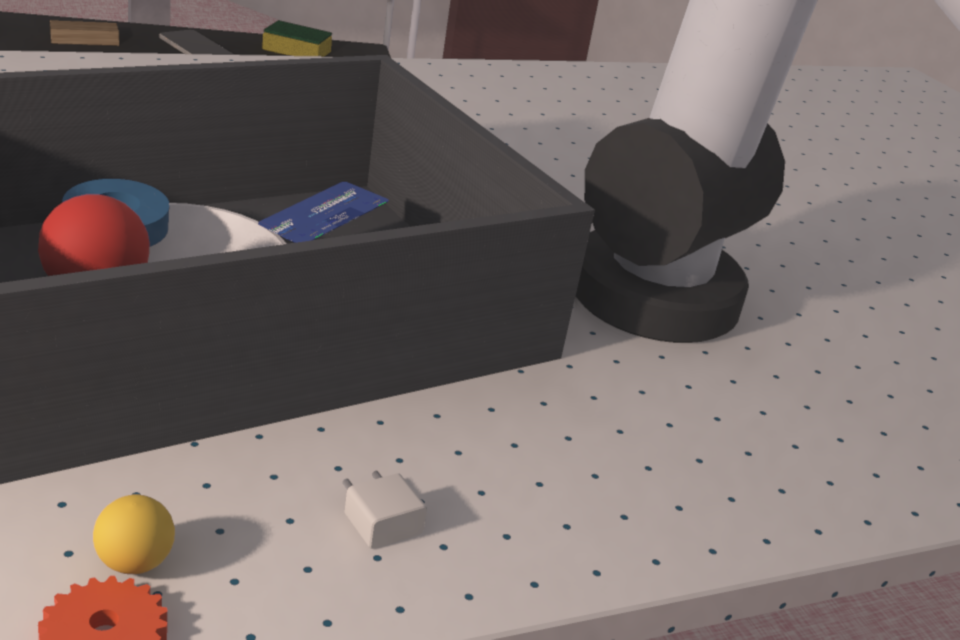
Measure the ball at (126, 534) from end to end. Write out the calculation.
Actual size ≈ 3.9 cm
Edges: (93, 534), (174, 534)
Size in pixels = 174 − 93 = 81 px
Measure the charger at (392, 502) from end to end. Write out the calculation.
Actual size ≈ 4.0 cm
Edges: (348, 517), (417, 495)
Size in pixels = √((417 − 348)² + (517 − 495)²) = 72 px
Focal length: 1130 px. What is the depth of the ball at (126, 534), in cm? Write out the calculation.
Distance from the camera = focal length × actual size ÷ size in pixels = 1130 × 3.9 ÷ 81 = 54.4 cm
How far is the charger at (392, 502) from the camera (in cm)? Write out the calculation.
Distance from the camera = focal length × actual size ÷ size in pixels = 1130 × 4.0 ÷ 72 = 62.8 cm
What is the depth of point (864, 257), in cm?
104.4
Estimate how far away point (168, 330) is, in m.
0.622
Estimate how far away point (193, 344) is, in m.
0.636
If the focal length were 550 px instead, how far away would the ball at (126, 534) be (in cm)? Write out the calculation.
Distance from the camera = focal length × actual size ÷ size in pixels = 550 × 3.9 ÷ 81 = 26.5 cm
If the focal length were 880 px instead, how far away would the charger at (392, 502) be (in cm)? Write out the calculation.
Distance from the camera = focal length × actual size ÷ size in pixels = 880 × 4.0 ÷ 72 = 48.9 cm
